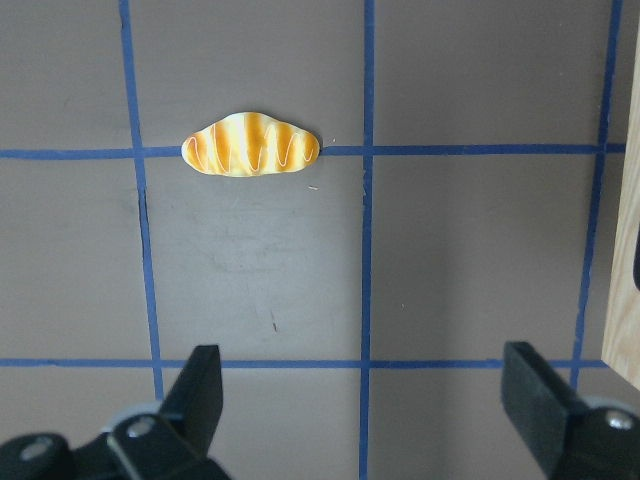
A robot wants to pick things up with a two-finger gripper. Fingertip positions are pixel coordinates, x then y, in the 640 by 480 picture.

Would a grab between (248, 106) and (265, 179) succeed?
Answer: Yes

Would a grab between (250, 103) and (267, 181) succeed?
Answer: Yes

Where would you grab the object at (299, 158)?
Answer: [[249, 102], [255, 184]]

